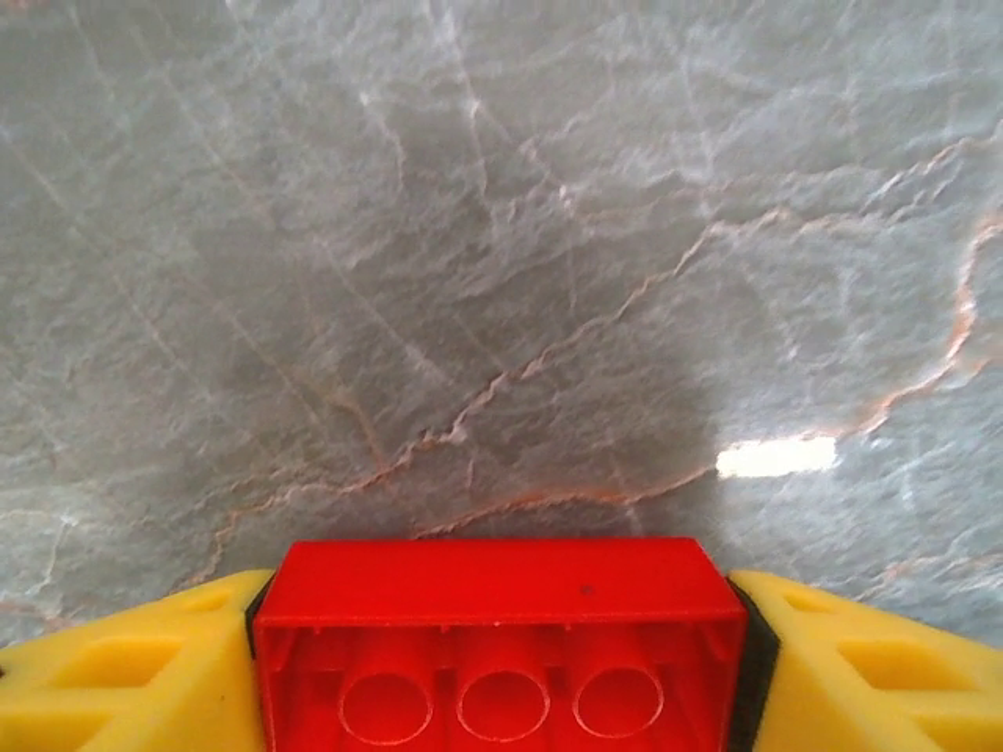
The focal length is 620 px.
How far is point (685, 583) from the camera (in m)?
0.085
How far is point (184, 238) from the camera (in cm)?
8.6
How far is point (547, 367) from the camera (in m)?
0.094
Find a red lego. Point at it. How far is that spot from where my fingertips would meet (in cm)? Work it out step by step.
Where the fingertips would meet: pixel (501, 605), depth ~ 9.4 cm
Red lego: pixel (461, 646), depth ~ 7.7 cm
Forward = object depth - fingertip depth = 7.7 - 9.4 = -1.7 cm
Right of the fingertips ~ -0.5 cm
Down from the fingertips ~ -0.1 cm
Straight-line distance = sqrt(forward**2 + right**2 + down**2) = sqrt((-1.7)**2 + (-0.5)**2 + (-0.1)**2) = 1.8 cm
